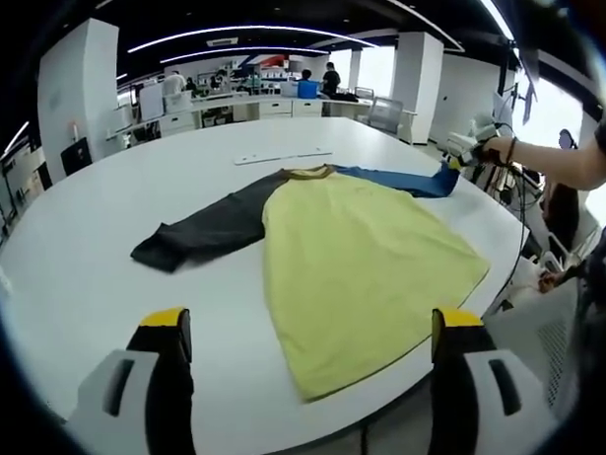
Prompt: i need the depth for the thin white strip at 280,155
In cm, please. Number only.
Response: 57.6

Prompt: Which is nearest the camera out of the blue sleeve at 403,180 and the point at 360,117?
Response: blue sleeve at 403,180

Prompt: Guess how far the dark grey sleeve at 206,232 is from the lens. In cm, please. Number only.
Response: 29.6

